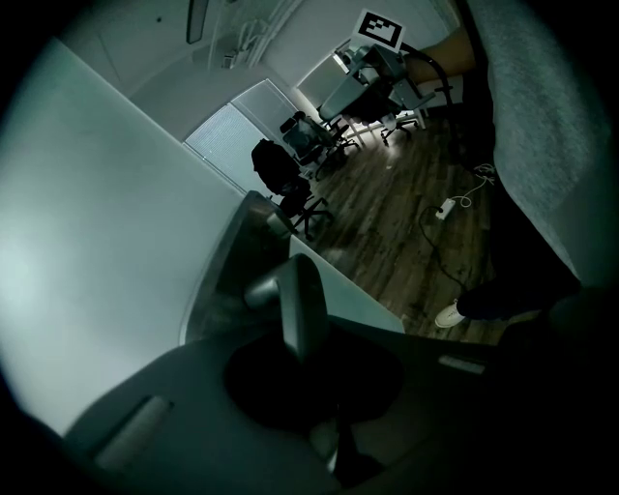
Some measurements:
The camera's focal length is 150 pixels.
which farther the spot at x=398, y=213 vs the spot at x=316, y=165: spot at x=316, y=165
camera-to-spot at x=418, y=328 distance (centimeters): 67
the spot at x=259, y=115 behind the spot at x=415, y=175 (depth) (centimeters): 105
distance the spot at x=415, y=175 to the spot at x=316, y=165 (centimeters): 180
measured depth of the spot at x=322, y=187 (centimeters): 232
